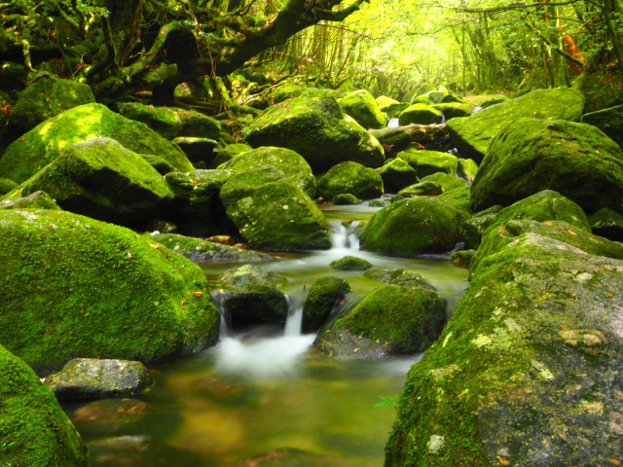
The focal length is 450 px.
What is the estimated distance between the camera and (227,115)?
1666cm

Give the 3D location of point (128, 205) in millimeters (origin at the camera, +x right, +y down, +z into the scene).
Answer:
(-3113, -471, 7605)

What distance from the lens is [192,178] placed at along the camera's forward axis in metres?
8.38

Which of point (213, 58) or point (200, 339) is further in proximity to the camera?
point (213, 58)

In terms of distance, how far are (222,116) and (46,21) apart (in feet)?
20.6

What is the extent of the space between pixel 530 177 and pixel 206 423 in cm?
612

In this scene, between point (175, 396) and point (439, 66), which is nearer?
point (175, 396)

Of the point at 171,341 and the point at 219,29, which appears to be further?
the point at 219,29

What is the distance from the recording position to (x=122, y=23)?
12.7 metres

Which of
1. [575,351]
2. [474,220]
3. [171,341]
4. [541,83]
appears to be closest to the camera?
[575,351]

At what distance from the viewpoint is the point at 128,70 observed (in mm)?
12633

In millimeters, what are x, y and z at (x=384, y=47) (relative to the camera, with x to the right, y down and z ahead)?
(4070, -10324, 24828)

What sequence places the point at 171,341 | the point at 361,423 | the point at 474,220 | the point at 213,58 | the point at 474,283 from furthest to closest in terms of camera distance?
the point at 213,58 > the point at 474,220 > the point at 171,341 > the point at 361,423 > the point at 474,283

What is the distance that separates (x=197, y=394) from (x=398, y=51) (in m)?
29.2

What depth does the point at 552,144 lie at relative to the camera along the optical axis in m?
6.89

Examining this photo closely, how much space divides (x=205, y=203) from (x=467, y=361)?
7.13m

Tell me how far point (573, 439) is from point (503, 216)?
203 inches

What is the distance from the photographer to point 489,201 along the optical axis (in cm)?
792

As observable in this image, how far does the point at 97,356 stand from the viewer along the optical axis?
378 cm

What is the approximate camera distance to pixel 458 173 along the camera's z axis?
15.9 meters

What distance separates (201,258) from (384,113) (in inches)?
861

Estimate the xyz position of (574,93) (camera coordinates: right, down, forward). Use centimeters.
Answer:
(781, -414, 1329)

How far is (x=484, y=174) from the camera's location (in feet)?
27.5
